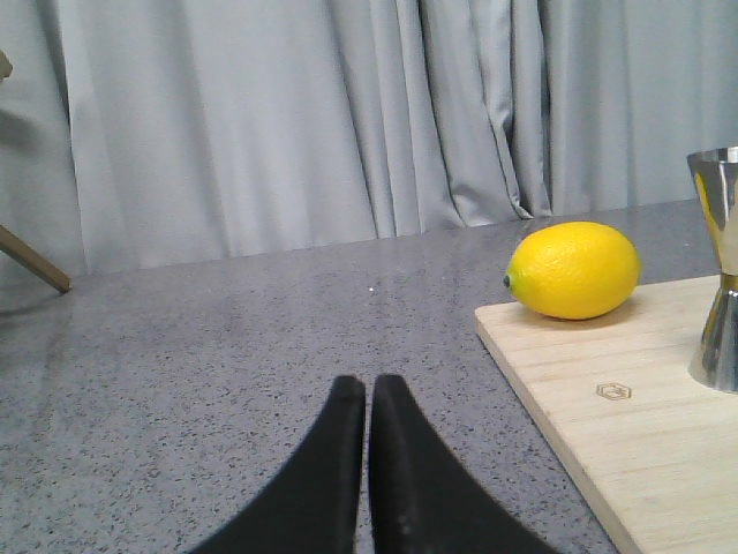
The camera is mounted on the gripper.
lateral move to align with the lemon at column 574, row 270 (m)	right 0.132
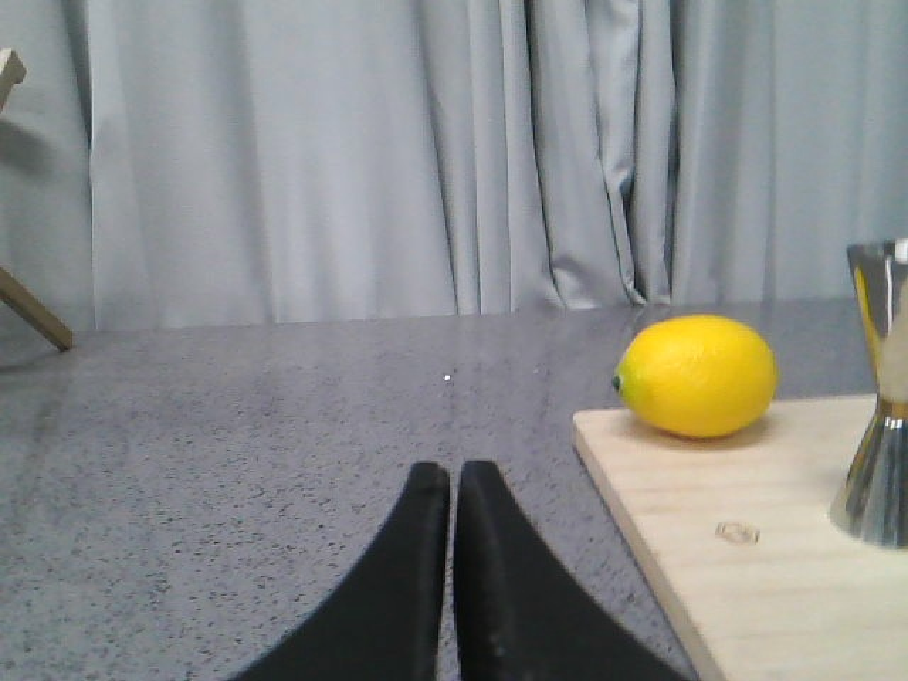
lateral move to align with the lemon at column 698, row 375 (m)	right 0.129
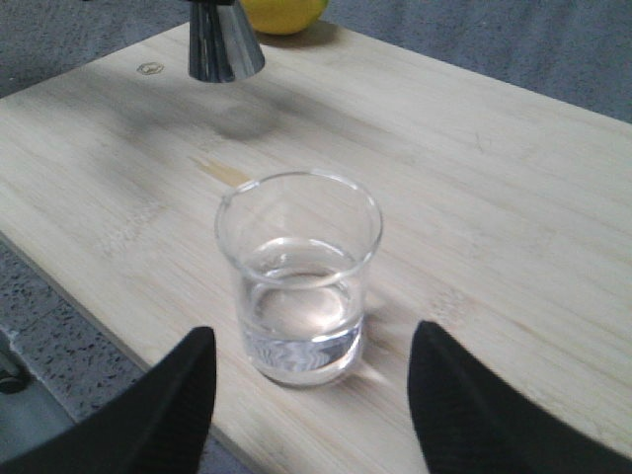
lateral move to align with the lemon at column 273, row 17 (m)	left 0.029
